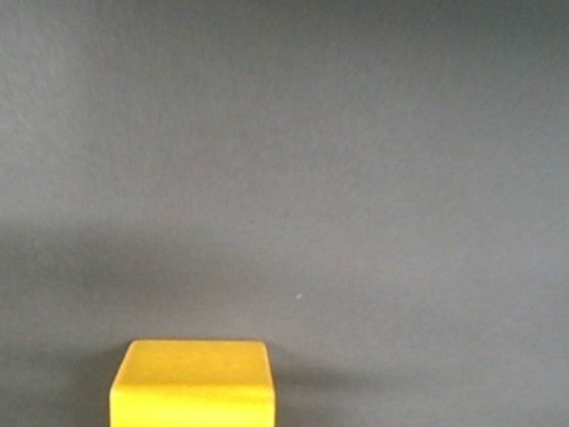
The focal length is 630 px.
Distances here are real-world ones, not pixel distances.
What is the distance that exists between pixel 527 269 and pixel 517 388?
47mm

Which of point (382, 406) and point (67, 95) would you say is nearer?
point (67, 95)

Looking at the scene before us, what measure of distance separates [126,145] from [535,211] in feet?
0.50

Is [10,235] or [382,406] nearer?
[10,235]

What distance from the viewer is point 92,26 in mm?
218

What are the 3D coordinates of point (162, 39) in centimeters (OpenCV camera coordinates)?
(-4.3, -6.0, 22.1)

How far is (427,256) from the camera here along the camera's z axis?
0.24m

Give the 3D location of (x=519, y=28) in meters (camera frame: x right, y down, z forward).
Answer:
(0.082, -0.065, 0.235)

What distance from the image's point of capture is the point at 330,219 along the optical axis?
233mm

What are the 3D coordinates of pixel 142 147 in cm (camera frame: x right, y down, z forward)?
(-5.1, -2.3, 22.3)

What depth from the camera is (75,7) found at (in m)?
0.22

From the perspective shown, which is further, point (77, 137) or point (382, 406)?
point (382, 406)

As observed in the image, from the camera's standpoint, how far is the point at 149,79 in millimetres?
222

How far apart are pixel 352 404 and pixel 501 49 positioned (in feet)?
0.46

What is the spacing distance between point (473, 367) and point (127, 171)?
0.490 feet

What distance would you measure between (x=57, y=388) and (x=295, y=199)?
11.4 centimetres

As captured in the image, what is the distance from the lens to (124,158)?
223 millimetres

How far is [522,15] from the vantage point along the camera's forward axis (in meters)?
0.23

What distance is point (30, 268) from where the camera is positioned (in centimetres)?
22.2

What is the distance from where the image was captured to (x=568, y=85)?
0.783 ft
